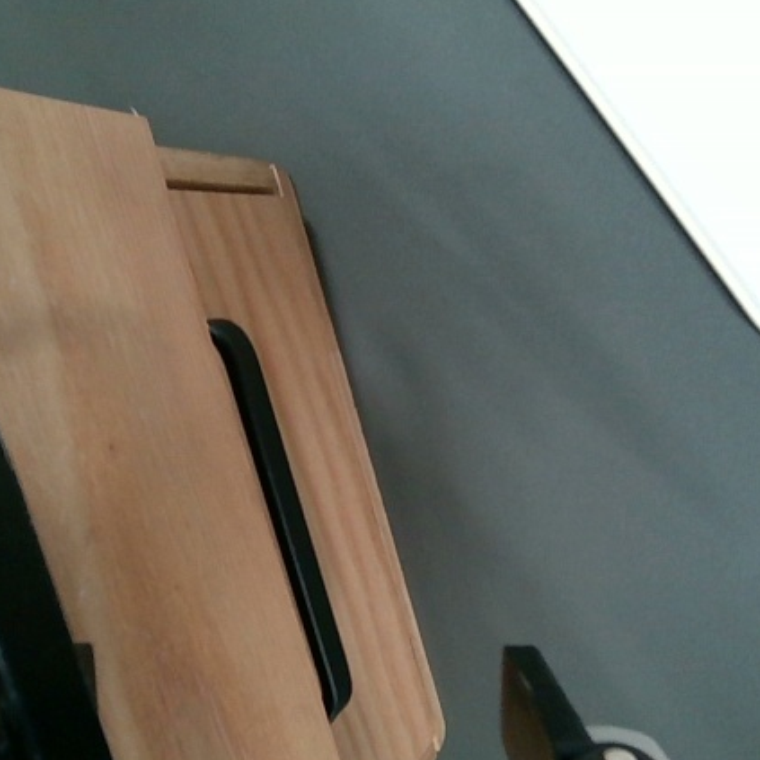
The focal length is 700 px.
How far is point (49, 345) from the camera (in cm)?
16.8
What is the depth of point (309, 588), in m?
0.267
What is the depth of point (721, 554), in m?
0.309
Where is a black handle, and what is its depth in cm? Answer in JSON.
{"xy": [243, 367], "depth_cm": 25.8}
